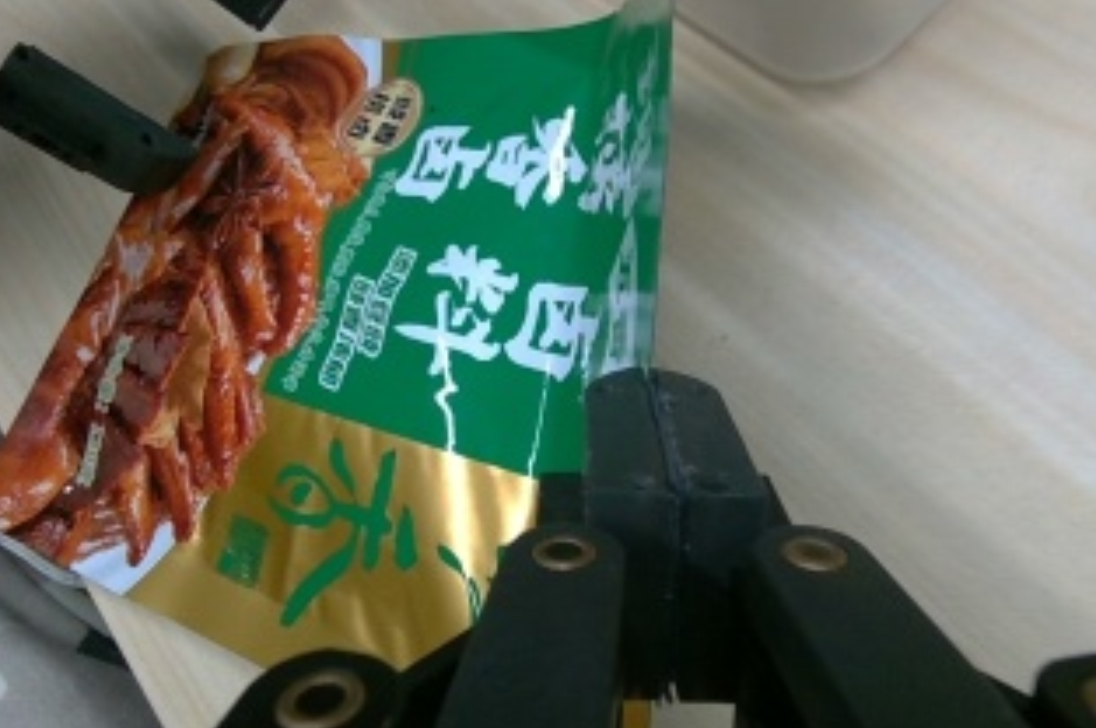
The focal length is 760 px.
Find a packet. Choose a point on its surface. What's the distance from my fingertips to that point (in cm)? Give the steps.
Where the fingertips would meet: at (639, 442), depth ≈ 11.2 cm
Packet: at (365, 299), depth ≈ 19.4 cm
Ahead = object depth - fingertip depth = 19.4 - 11.2 = 8.2 cm
Right of the fingertips ≈ -6.3 cm
Down from the fingertips ≈ -3.0 cm
Straight-line distance = √(ahead² + right² + down²) = √(8.2² + (-6.3)² + (-3.0)²) = 10.8 cm
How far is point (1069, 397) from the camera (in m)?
0.156
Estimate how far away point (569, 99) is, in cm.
20.0
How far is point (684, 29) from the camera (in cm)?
20.6
